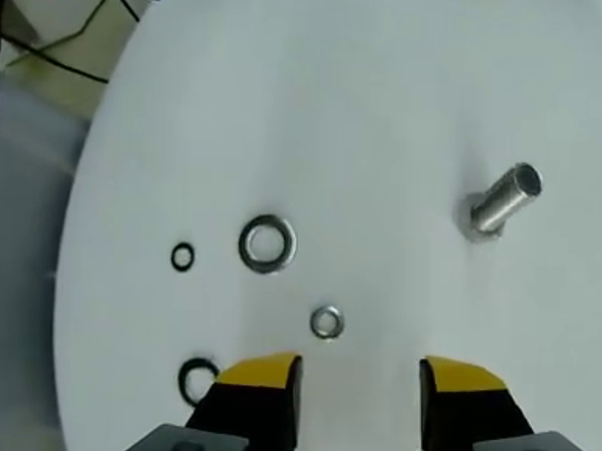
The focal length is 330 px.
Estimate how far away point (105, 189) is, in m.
0.202
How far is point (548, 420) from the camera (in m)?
0.156
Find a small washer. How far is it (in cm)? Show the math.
Pixel: (267, 220)
Edge pixels: (267, 216), (267, 273)
Span in pixels = 273 − 216 = 57 px
True span ≈ 3.4 cm
Distance = focal length × true span ÷ span in pixels = 330 × 3.4 ÷ 57 = 19.7 cm
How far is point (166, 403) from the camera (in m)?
0.159
